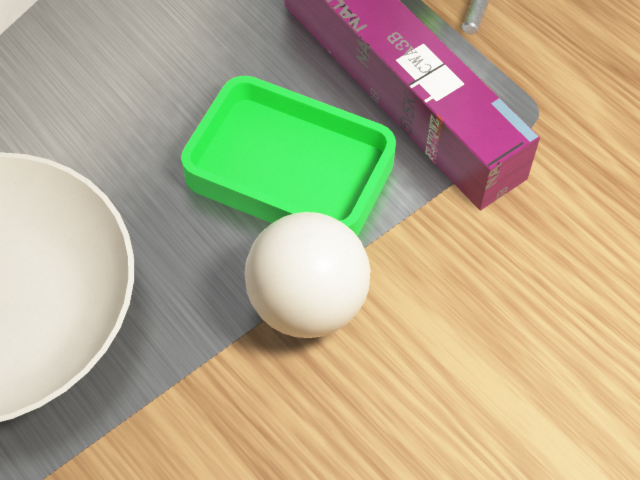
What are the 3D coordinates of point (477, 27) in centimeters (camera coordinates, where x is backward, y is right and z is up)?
(-70.7, 10.1, 13.6)

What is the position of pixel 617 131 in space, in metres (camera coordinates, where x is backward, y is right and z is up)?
(-0.677, 0.182, 0.066)

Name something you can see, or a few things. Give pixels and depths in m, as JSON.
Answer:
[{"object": "tray", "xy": [287, 155], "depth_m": 0.663}]

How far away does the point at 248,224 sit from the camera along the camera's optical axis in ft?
2.108

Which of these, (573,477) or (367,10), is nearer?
(573,477)

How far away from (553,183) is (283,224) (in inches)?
7.15

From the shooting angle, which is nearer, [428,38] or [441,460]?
[441,460]

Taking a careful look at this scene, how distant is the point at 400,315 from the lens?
2.015 feet

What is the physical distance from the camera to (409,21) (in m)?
0.662

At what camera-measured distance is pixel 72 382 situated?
56.0 cm

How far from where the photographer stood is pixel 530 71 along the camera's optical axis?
2.298 feet

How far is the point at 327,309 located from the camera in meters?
0.561

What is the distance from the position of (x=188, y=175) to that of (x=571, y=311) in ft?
0.758

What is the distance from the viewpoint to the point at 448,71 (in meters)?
0.643

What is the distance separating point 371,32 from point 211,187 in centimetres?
13.3

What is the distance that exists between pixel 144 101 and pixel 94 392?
0.194 m

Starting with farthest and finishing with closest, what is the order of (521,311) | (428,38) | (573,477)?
1. (428,38)
2. (521,311)
3. (573,477)

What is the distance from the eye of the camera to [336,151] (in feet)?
2.181
